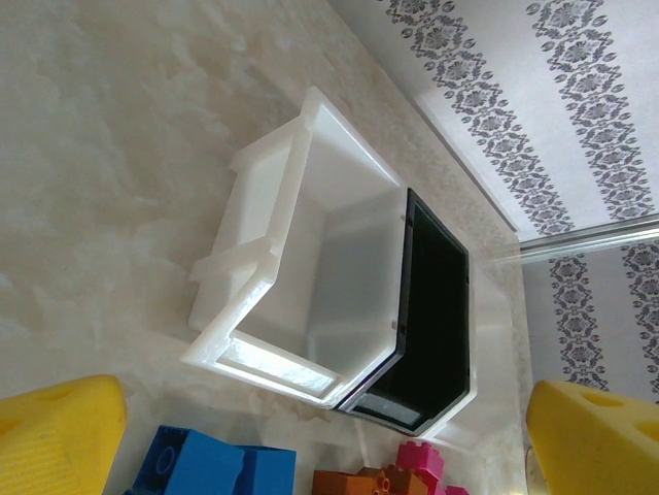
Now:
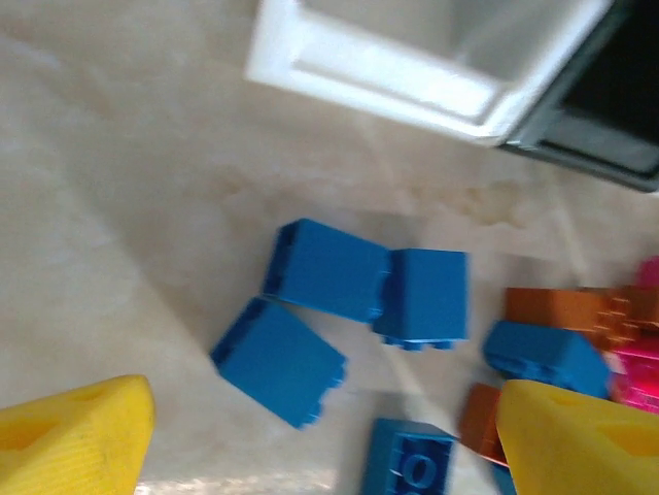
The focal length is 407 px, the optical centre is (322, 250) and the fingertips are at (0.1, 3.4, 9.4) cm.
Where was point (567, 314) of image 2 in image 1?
[353, 492]
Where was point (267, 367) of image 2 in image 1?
out of view
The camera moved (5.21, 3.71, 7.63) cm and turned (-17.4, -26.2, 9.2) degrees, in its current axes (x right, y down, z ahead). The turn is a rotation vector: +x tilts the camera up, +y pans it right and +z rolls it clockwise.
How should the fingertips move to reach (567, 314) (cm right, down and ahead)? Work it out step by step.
Same point in image 1: (353, 492)
Lens distortion: small, but the parallax is too slight for a reliable depth
Depth ≈ 19.8 cm
Right of the camera ≈ 12.1 cm
Down from the camera ≈ 3.1 cm
From the fingertips = (right, down, depth) - fingertips = (12.1, 3.1, 19.8) - (0.1, 3.4, 9.4) = (12.0, -0.3, 10.4) cm
If I closed now, would that point be between the fingertips? no
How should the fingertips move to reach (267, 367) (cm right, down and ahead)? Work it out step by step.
Same point in image 1: out of view, so can't triangulate
Depth ≈ 14.5 cm
Right of the camera = (x - centre x) × depth / focal length = (267 - 322) × 14.5 / 407 = -2.0 cm
Down from the camera = (y - centre y) × depth / focal length = (367 - 250) × 14.5 / 407 = 4.2 cm
From the fingertips = (right, down, depth) - fingertips = (-2.0, 4.2, 14.5) - (0.1, 3.4, 9.4) = (-2.1, 0.8, 5.1) cm
If I closed now, would that point be between the fingertips? no
